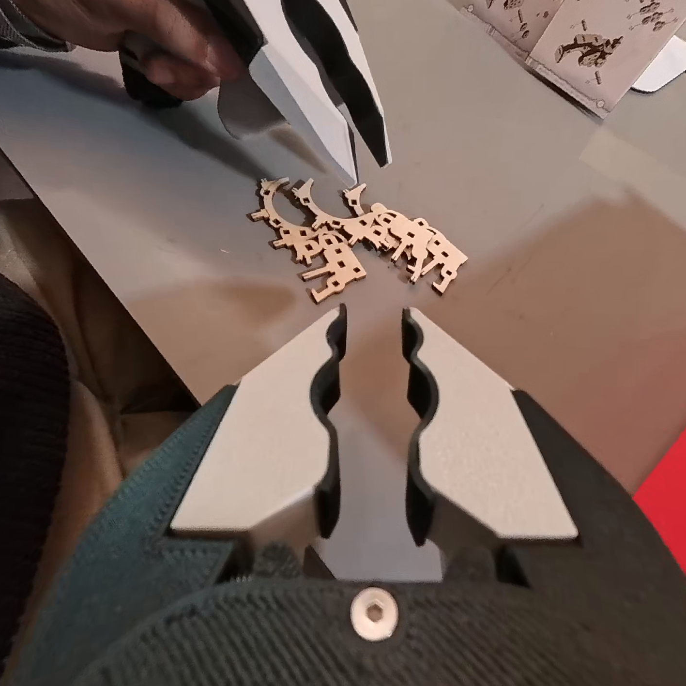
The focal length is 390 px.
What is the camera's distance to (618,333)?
22.0 cm

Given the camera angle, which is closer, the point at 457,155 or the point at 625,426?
the point at 625,426

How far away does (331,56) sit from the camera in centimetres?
19.5

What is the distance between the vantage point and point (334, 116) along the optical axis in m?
0.17

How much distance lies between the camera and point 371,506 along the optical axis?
0.16m

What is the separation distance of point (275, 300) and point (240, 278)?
2.1cm

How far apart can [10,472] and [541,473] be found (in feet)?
0.69

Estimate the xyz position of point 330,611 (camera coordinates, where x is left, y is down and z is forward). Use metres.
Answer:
(0.001, 0.034, 0.050)

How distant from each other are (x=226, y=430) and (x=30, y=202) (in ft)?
1.04

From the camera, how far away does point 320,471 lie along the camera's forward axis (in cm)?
7.4

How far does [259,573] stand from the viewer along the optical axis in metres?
0.06

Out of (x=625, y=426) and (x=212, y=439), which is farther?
(x=625, y=426)

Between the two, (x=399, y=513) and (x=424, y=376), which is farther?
(x=399, y=513)

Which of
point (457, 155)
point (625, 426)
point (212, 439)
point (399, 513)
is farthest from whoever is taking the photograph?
point (457, 155)

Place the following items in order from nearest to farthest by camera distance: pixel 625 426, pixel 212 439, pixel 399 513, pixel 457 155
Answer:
1. pixel 212 439
2. pixel 399 513
3. pixel 625 426
4. pixel 457 155

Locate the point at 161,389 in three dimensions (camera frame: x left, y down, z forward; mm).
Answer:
(114, 30, 260)

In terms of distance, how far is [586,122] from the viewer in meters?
0.32

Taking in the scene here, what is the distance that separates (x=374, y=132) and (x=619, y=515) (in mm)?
201

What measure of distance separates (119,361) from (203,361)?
0.11 metres

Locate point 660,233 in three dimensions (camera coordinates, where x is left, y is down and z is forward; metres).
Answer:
(-0.233, -0.081, 0.267)

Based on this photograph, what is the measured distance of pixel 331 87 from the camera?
206 millimetres

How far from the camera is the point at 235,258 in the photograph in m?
0.21

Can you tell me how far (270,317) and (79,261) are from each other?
16.0cm
